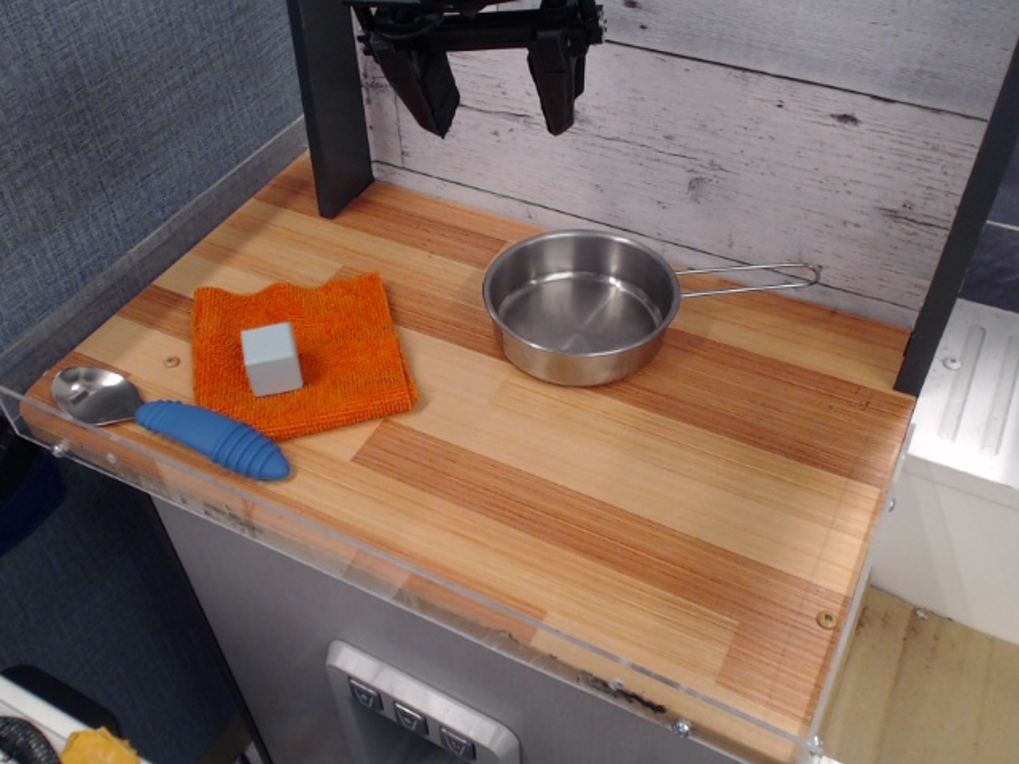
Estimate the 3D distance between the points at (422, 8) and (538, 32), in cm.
4.5
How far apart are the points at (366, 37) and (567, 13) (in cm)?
8.5
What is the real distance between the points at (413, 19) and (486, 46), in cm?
3.5
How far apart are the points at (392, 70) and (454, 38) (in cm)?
2.9
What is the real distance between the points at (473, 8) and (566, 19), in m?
0.035
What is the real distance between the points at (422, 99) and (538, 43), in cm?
6.3
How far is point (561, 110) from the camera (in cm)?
39.0
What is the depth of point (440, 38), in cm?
38.5
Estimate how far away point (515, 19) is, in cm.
37.5
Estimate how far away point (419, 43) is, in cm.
39.0
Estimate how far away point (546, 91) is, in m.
0.383
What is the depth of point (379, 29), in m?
0.388
